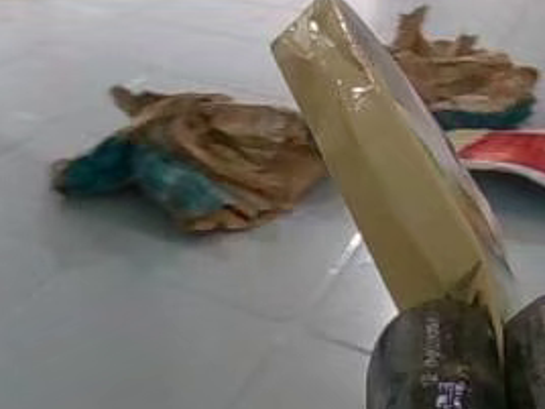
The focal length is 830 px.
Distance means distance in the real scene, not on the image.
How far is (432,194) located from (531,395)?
0.06 meters

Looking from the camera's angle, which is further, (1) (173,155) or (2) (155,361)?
(1) (173,155)

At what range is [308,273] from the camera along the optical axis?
0.36 m

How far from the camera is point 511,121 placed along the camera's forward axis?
0.51 metres

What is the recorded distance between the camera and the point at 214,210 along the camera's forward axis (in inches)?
15.72

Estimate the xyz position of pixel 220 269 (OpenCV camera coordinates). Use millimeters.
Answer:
(-22, 29, 368)

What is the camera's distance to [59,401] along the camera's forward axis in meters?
0.29

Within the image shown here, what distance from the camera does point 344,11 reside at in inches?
6.08

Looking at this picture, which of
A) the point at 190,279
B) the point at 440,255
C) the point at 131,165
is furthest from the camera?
the point at 131,165

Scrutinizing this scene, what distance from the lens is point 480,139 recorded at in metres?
0.46

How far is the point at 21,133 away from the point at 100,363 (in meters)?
0.25

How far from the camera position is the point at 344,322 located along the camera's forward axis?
325 millimetres

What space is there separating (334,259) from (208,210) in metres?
0.07

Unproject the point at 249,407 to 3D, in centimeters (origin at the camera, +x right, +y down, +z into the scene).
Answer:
(-0.8, 6.9, 28.2)

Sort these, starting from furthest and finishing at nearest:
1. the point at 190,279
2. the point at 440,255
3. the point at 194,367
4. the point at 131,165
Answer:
the point at 131,165 → the point at 190,279 → the point at 194,367 → the point at 440,255

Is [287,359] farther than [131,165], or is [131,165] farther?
[131,165]

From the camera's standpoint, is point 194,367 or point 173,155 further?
point 173,155

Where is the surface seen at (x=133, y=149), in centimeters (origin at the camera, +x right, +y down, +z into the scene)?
(-6.5, -2.5, 42.1)

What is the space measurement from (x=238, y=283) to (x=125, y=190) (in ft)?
0.37

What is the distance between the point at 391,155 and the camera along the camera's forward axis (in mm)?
131

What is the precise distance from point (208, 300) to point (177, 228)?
2.60 inches

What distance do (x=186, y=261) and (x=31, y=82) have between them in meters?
0.29

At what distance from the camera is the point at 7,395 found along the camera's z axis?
29.6 cm
